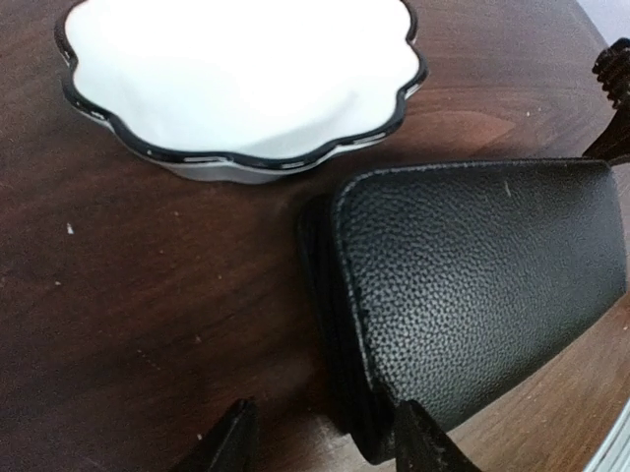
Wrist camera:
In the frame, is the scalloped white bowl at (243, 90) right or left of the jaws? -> left
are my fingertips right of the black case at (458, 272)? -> no
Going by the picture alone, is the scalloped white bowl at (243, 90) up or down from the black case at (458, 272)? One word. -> up
